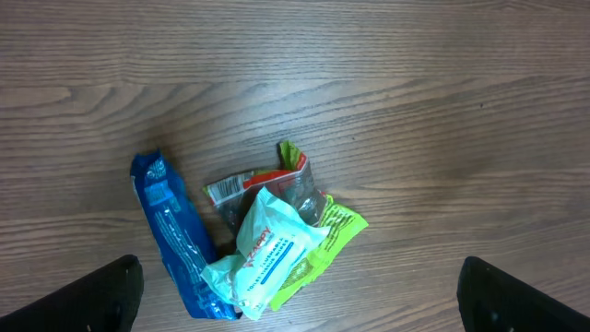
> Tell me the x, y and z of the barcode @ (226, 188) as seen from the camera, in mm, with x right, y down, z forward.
(-71, 22, 304)
